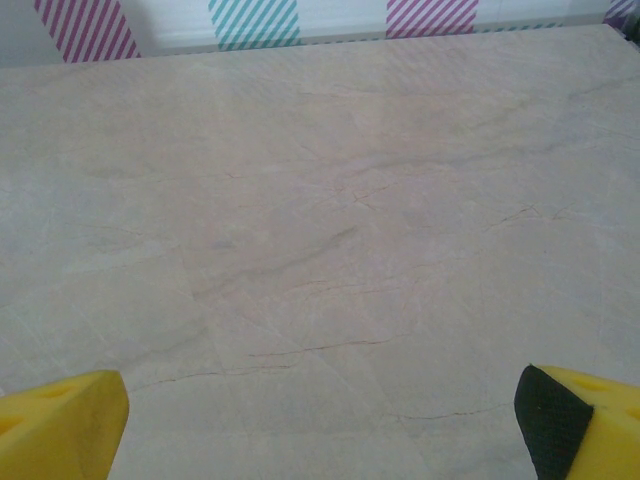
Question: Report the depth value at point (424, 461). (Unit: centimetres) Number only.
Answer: 14.6

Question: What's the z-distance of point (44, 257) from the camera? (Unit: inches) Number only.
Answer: 9.0

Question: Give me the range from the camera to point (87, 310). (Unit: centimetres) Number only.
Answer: 20.3

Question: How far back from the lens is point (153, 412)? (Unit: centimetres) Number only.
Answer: 16.6

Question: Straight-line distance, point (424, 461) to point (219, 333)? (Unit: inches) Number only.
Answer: 4.1

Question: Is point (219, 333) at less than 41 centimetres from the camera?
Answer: yep

